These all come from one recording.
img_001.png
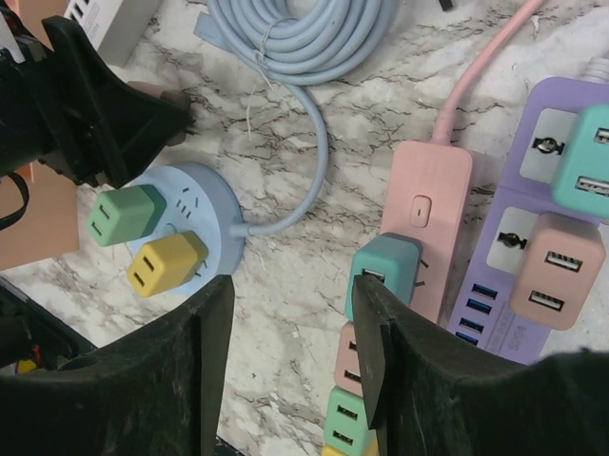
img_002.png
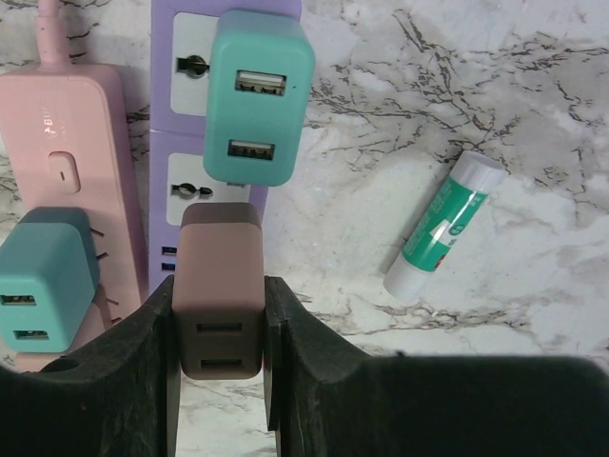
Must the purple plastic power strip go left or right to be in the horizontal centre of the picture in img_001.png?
left
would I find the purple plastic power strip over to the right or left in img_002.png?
left
